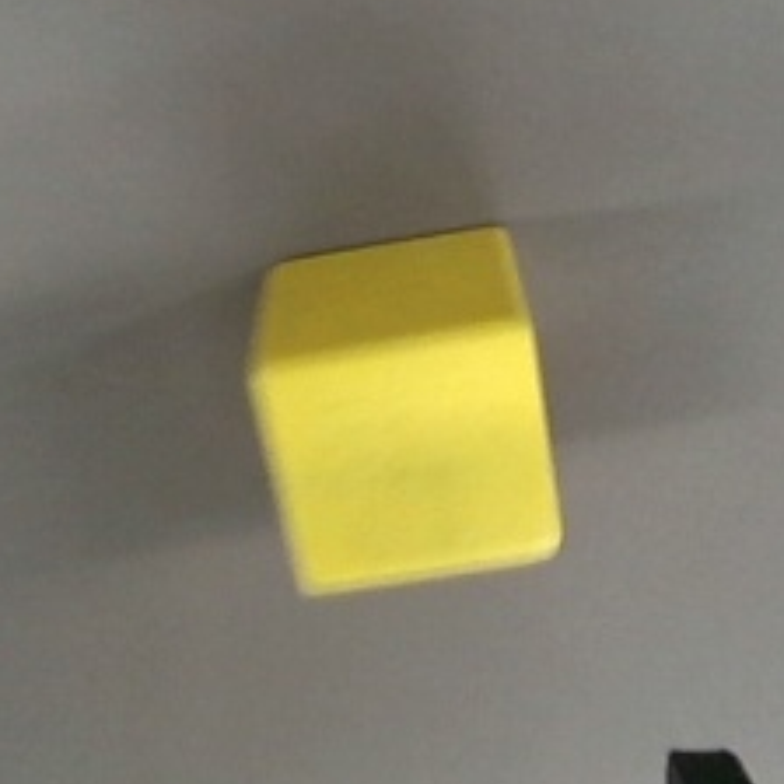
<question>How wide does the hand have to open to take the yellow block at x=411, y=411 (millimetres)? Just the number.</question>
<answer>52</answer>
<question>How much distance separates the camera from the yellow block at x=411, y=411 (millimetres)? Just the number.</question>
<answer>244</answer>
